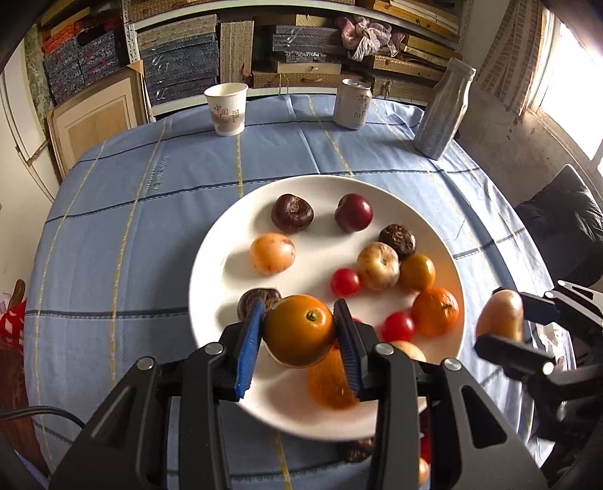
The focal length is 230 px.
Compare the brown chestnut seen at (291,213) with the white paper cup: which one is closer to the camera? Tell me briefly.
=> Looks like the brown chestnut.
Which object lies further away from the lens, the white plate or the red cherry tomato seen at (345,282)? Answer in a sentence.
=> It's the red cherry tomato.
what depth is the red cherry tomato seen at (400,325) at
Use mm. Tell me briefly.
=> 168 mm or so.
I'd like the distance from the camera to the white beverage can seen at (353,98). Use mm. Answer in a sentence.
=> It's 338 mm away.
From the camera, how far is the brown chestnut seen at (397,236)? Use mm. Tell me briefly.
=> Roughly 223 mm.
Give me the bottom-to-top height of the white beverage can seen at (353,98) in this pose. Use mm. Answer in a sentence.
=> I'd say 88 mm.
